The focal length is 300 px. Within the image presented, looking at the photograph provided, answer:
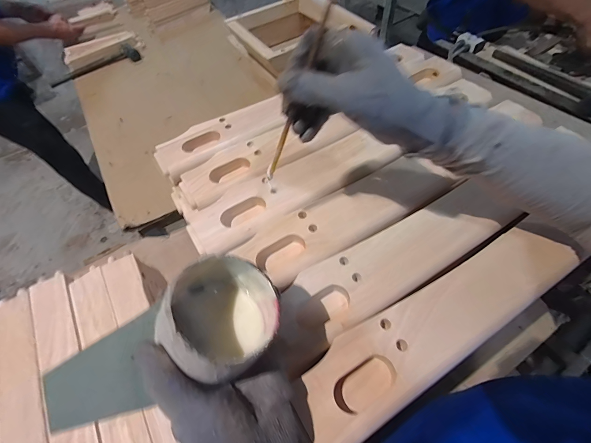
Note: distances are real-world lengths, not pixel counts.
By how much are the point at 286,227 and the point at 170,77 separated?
979 mm

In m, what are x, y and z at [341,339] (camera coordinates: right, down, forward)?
(0.043, 0.111, 0.281)

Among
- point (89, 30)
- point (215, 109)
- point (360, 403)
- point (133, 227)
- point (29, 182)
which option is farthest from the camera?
point (29, 182)

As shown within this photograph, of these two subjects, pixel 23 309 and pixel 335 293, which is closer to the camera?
pixel 335 293

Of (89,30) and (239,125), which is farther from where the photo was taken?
(89,30)

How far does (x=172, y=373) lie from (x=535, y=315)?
66.9cm

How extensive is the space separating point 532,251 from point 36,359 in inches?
22.47

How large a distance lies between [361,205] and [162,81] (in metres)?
0.997

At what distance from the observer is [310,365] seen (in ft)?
0.892

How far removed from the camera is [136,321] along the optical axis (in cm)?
22.4

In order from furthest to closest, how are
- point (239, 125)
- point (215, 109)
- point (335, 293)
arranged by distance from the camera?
1. point (215, 109)
2. point (239, 125)
3. point (335, 293)

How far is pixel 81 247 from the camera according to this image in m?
1.619

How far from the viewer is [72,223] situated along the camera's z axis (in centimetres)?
167.2

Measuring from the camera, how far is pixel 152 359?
0.190 m

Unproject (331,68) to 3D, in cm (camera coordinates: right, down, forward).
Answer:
(2.8, -11.8, 23.2)

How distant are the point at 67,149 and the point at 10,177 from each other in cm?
88.2

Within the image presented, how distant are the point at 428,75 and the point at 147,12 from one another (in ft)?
4.081

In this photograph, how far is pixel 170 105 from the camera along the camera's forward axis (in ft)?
3.324

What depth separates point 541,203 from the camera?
0.270 metres

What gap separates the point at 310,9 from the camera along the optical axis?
1062 millimetres

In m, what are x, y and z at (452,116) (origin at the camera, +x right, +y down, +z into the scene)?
(0.123, -0.082, 0.234)

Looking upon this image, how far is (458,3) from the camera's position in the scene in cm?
96.6

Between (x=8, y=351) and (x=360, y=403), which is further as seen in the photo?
(x=8, y=351)
